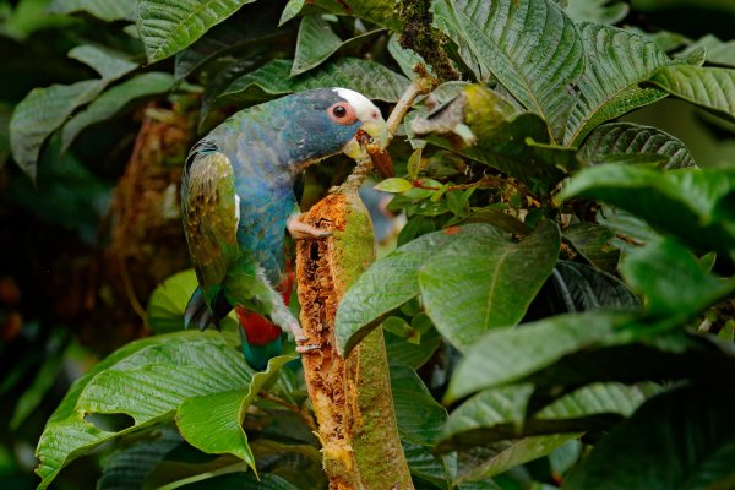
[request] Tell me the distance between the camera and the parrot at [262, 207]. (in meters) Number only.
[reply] 1.126
